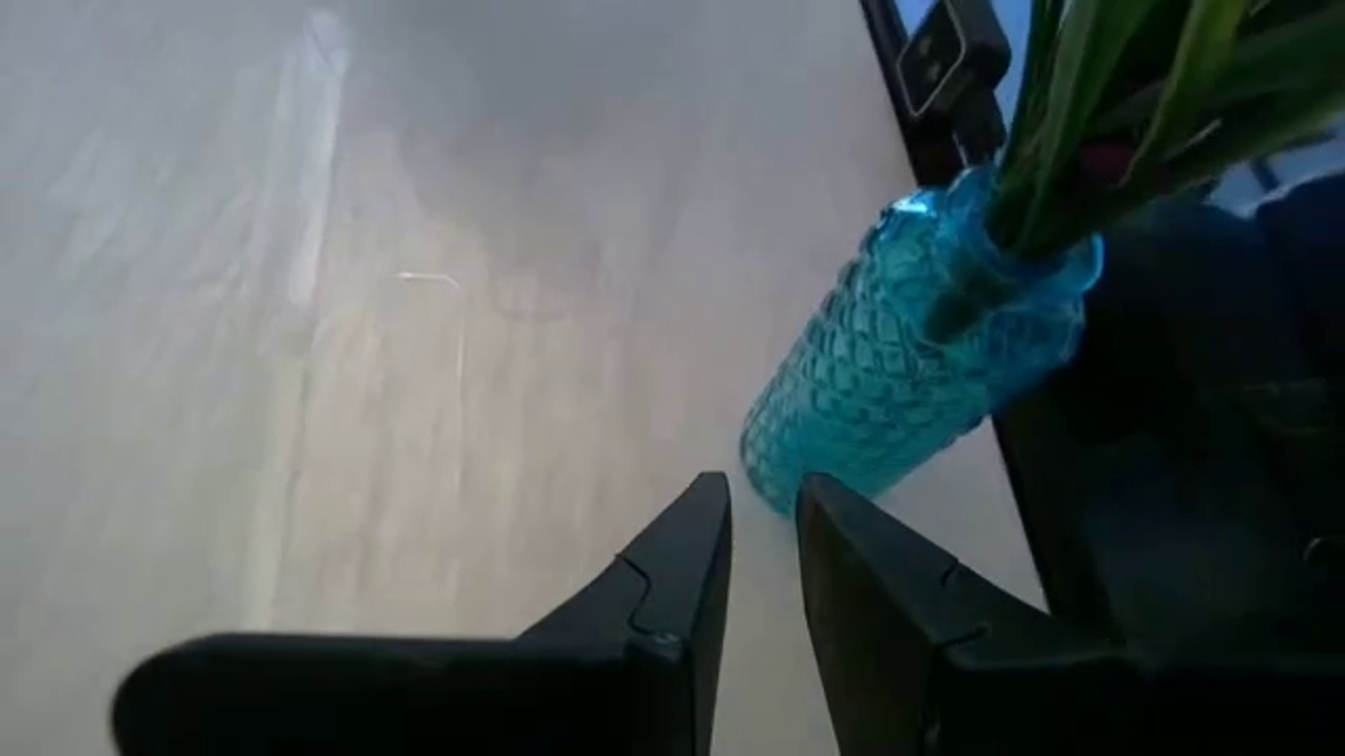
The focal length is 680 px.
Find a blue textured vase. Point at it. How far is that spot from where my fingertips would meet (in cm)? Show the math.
Where the fingertips would meet: pixel (741, 504), depth ≈ 11.0 cm
Blue textured vase: pixel (946, 324), depth ≈ 15.2 cm
Forward = object depth - fingertip depth = 15.2 - 11.0 = 4.2 cm
Right of the fingertips ≈ 5.0 cm
Down from the fingertips ≈ -3.3 cm
Straight-line distance = √(forward² + right² + down²) = √(4.2² + 5.0² + (-3.3)²) = 7.3 cm
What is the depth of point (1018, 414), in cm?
29.1
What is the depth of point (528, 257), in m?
0.282
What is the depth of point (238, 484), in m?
0.221
